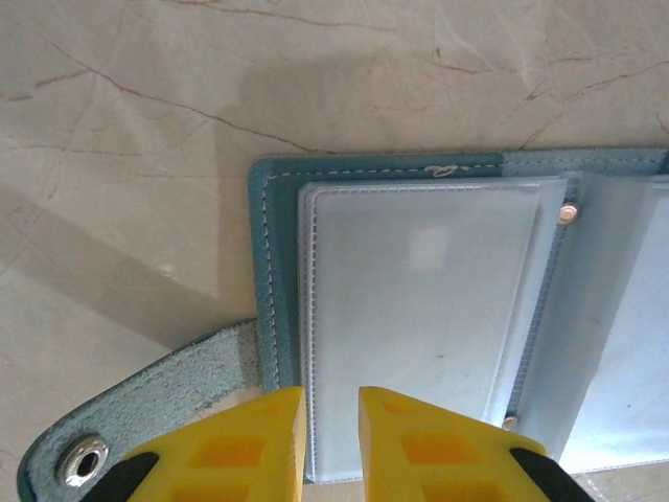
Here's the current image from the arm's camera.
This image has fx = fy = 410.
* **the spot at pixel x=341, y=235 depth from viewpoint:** 9.0 centimetres
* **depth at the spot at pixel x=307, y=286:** 9.5 centimetres
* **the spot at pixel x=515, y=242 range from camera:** 9.6 centimetres
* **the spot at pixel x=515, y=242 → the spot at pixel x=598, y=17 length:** 5.1 centimetres
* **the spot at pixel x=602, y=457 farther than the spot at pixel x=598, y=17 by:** 4.0 centimetres
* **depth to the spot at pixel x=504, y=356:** 11.3 centimetres
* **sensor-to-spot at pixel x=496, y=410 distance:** 12.2 centimetres
